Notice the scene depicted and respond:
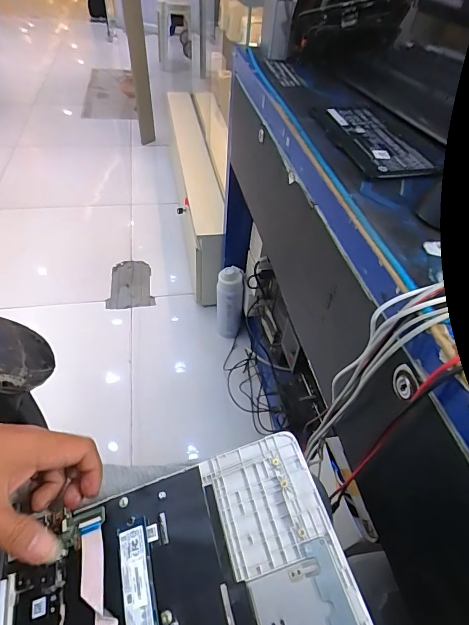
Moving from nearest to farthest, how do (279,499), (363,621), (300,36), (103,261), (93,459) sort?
1. (363,621)
2. (279,499)
3. (93,459)
4. (300,36)
5. (103,261)

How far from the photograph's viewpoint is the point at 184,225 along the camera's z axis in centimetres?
200.4

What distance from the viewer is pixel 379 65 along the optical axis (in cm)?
61.1

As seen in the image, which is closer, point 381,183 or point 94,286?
point 381,183

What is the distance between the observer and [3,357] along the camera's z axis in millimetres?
326

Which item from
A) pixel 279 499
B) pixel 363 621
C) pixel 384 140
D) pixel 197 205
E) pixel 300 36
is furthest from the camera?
pixel 197 205

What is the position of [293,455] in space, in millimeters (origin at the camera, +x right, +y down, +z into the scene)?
(45, 108, 284)

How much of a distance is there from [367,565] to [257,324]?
675 mm

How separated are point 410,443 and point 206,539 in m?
0.194

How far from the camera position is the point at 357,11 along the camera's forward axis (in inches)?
24.23

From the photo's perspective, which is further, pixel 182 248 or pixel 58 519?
pixel 182 248

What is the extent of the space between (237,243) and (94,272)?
4.191 ft

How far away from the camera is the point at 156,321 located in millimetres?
1380

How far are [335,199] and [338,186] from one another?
1.3 cm

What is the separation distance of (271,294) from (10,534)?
838 millimetres

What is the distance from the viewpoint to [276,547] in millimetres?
251

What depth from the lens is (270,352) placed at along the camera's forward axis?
1.069 m

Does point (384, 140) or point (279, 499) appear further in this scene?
point (384, 140)

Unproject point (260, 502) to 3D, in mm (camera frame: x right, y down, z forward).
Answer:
(19, 136, 270)

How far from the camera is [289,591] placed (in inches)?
9.26

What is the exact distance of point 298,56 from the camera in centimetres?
66.1

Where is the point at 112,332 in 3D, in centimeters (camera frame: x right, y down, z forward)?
(-44.8, 7.5, 137.6)

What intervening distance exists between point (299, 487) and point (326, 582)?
57 millimetres
